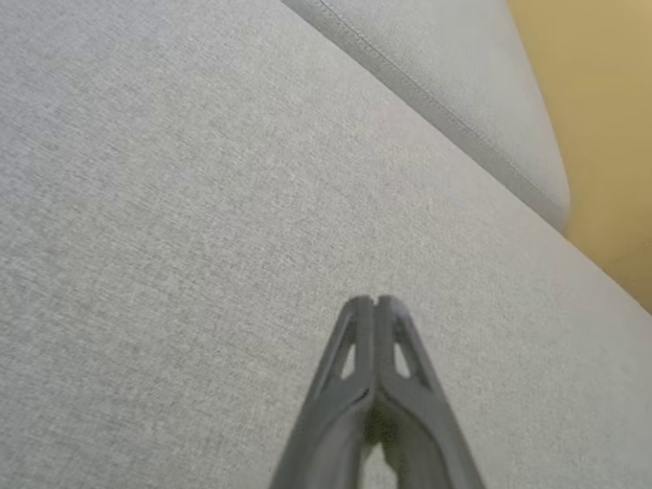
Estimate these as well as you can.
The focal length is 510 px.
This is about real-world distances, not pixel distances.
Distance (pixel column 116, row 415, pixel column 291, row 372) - 2.7 inches
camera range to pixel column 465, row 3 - 33.4 inches
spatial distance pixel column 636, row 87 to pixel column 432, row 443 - 38.7 inches
